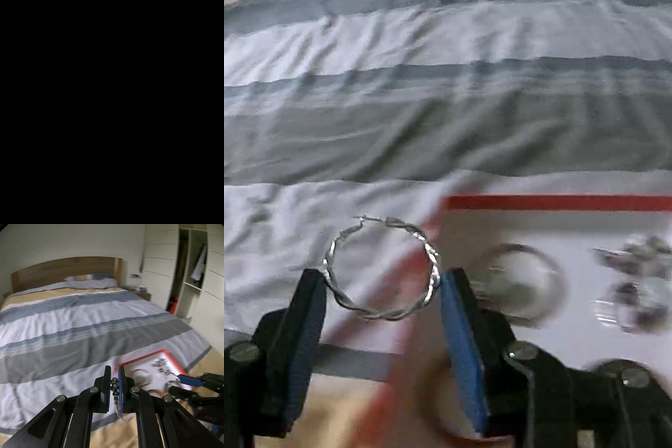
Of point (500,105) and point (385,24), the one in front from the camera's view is point (500,105).
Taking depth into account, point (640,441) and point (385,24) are 806 millimeters apart.
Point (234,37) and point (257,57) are 276 millimeters apart.
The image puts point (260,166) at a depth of 417 millimeters.
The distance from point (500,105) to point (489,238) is 196 millimeters.
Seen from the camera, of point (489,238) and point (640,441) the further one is point (489,238).
